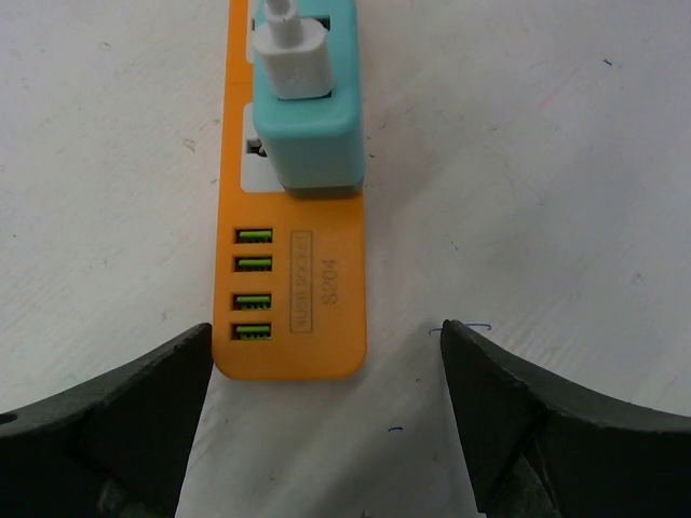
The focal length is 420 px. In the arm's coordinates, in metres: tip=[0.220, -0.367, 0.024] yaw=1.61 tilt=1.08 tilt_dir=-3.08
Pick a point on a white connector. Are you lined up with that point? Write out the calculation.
White connector: at (290, 55)
Spot straight below the gripper: (329, 331)
Offset right in the image ≈ -0.002 m
Offset up in the image ≈ 0.047 m
Image right, in the arm's axes = (cos(yaw), sin(yaw)) = (cos(1.61), sin(1.61)) = (-0.039, 0.999)
Image up, in the arm's axes = (-sin(yaw), cos(yaw)) = (-0.999, -0.039)
Move = offset right * image right + offset up * image up = -0.002 * (-0.039, 0.999) + 0.047 * (-0.999, -0.039) = (-0.047, -0.004) m
Goal = tip + move = (0.220, -0.367) + (-0.047, -0.004) = (0.173, -0.371) m
Distance to move = sqrt((-0.047)^2 + (-0.004)^2) = 0.047 m
Lined up (within 0.02 m)? 0.047 >= 0.02, so no
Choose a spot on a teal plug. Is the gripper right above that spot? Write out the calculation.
Teal plug: at (309, 130)
Spot straight below the gripper: (329, 331)
Offset right in the image ≈ 0.001 m
Offset up in the image ≈ 0.040 m
Image right, in the arm's axes = (cos(yaw), sin(yaw)) = (cos(1.61), sin(1.61)) = (-0.039, 0.999)
Image up, in the arm's axes = (-sin(yaw), cos(yaw)) = (-0.999, -0.039)
Move = offset right * image right + offset up * image up = 0.001 * (-0.039, 0.999) + 0.040 * (-0.999, -0.039) = (-0.040, -0.001) m
Goal = tip + move = (0.220, -0.367) + (-0.040, -0.001) = (0.180, -0.368) m
Distance to move = sqrt((-0.040)^2 + (-0.001)^2) = 0.040 m
Lined up (within 0.02 m)? 0.040 >= 0.02, so no
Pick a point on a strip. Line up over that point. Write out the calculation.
Strip: at (288, 313)
Spot straight below the gripper: (329, 331)
Offset right in the image ≈ -0.011 m
Offset up in the image ≈ 0.003 m
Image right, in the arm's axes = (cos(yaw), sin(yaw)) = (cos(1.61), sin(1.61)) = (-0.039, 0.999)
Image up, in the arm's axes = (-sin(yaw), cos(yaw)) = (-0.999, -0.039)
Move = offset right * image right + offset up * image up = -0.011 * (-0.039, 0.999) + 0.003 * (-0.999, -0.039) = (-0.003, -0.011) m
Goal = tip + move = (0.220, -0.367) + (-0.003, -0.011) = (0.217, -0.378) m
Distance to move = sqrt((-0.003)^2 + (-0.011)^2) = 0.011 m
Lined up already (within 0.02 m)? 0.011 < 0.02, so yes
